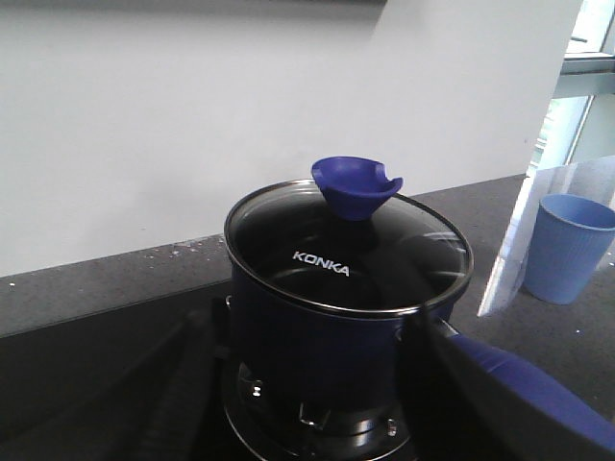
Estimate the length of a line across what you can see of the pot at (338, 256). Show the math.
Real size ≈ 15.5 cm
Edges: (264, 381), (391, 181)
Size in pixels = sqrt((391 - 264)^2 + (381 - 181)^2) = 237 px
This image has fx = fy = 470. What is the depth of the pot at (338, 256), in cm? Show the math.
Distance from the camera = focal length * real size / size in pixels = 470 * 15.5 / 237 = 30.7 cm
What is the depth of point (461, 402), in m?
0.08
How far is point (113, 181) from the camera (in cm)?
49.6
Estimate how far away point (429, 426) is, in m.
0.09
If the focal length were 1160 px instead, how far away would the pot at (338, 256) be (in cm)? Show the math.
Distance from the camera = focal length * real size / size in pixels = 1160 * 15.5 / 237 = 75.9 cm
